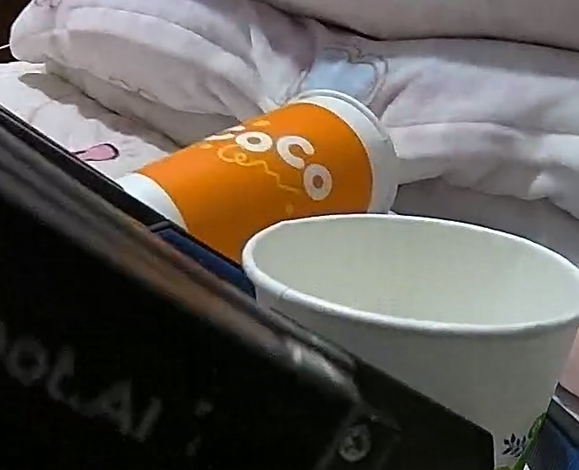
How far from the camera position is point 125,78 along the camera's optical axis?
1.631 feet

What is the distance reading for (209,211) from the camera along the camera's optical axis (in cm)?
25.6

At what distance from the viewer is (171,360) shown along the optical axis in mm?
56

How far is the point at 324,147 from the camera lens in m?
0.296

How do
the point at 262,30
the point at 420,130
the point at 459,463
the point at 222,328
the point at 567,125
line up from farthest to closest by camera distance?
the point at 262,30 > the point at 420,130 > the point at 567,125 > the point at 459,463 > the point at 222,328

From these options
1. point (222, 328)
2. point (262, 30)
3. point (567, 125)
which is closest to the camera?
point (222, 328)

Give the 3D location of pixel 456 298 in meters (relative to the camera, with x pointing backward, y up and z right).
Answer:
(-0.139, -0.014, 0.037)

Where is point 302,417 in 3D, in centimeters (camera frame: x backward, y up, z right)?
(-6.0, -1.7, 0.1)

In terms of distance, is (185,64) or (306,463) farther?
(185,64)

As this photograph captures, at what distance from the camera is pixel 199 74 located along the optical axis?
0.455m

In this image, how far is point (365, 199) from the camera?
311mm

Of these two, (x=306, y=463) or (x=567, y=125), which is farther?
(x=567, y=125)

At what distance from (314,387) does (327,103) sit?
27.4cm

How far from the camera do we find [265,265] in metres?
0.127

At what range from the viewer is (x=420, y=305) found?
0.466 feet

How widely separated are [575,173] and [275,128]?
15.8cm

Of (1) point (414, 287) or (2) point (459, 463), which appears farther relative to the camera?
(1) point (414, 287)

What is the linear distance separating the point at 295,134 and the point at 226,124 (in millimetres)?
183

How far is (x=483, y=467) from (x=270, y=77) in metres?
0.376

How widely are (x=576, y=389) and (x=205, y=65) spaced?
1.088ft

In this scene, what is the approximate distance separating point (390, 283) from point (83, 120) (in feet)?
1.453

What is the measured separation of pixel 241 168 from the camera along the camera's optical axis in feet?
0.893

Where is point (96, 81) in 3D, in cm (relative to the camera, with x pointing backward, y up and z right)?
(-53.4, 13.1, -16.9)
